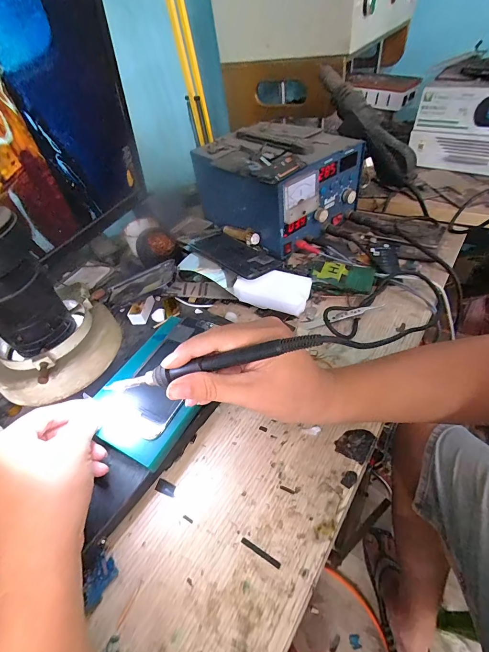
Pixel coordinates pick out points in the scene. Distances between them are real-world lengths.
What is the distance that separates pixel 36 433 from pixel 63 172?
36.8 centimetres

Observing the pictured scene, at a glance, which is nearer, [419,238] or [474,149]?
[419,238]

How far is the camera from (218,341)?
26.8 cm

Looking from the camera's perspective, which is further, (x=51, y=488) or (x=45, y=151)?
(x=45, y=151)

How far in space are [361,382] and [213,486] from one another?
0.556ft

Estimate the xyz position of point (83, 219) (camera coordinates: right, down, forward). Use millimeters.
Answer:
(-250, -166, 508)

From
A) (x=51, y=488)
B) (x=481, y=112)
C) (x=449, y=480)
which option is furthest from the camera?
(x=481, y=112)

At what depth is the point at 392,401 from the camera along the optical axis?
0.29 meters

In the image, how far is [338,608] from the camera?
0.79 metres

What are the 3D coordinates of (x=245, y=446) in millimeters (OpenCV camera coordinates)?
(1, 123, 331)

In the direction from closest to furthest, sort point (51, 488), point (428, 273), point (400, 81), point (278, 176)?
1. point (51, 488)
2. point (278, 176)
3. point (428, 273)
4. point (400, 81)

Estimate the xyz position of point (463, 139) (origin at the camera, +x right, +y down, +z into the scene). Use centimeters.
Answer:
(42.3, -36.0, 63.0)

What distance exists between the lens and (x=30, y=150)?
0.41 m

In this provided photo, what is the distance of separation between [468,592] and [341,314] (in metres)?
0.42

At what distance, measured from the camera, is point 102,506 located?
11.30 inches

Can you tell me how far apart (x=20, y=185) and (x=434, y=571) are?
0.95 metres

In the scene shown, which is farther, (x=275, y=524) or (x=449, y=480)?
(x=449, y=480)

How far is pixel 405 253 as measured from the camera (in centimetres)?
49.5

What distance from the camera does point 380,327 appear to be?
0.41 metres

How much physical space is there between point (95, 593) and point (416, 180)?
78.0 cm

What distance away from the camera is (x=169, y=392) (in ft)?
0.86

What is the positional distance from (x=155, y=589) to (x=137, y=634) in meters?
0.03

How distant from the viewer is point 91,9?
0.41m
